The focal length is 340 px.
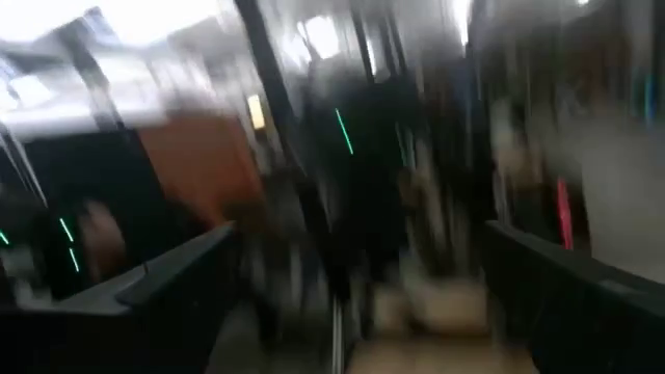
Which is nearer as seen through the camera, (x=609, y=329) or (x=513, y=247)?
(x=609, y=329)

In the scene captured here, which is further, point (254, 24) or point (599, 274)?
point (254, 24)

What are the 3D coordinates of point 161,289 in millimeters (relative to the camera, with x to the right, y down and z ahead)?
(-33, 20, 64)

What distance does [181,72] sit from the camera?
4.014ft

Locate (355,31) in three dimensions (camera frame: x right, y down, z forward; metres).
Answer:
(0.086, -0.522, 1.141)

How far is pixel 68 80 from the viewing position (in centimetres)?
121.0

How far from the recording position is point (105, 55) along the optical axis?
1214mm

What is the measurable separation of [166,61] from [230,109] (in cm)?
29.3

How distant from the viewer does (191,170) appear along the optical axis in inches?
49.08

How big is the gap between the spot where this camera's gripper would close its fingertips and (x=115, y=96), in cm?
141.2

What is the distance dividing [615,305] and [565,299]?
12 millimetres

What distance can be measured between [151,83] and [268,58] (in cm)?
44.7

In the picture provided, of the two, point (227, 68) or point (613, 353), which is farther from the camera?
point (227, 68)

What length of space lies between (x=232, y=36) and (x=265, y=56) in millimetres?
142

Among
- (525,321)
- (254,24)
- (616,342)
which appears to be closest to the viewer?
(616,342)

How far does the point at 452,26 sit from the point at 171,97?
3.311 feet

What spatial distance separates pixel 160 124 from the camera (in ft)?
4.049

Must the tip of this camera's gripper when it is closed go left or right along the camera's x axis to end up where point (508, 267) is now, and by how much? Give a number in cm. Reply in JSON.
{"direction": "right", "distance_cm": 3.9}

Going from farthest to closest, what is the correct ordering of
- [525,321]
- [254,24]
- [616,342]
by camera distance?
[254,24] > [525,321] > [616,342]

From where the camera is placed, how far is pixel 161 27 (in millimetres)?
1206

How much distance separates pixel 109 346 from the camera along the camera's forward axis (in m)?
0.052

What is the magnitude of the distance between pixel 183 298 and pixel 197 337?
0.013 meters

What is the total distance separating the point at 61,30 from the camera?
47.12 inches

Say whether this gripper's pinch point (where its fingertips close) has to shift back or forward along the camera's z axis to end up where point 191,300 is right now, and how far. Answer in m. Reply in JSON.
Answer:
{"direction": "back", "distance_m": 0.034}

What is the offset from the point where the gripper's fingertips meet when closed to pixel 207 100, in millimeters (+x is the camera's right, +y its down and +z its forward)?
(-464, -329, 1121)

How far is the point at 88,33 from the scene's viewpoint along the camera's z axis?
1206mm

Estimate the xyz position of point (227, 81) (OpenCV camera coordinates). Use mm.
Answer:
(-374, -373, 1211)
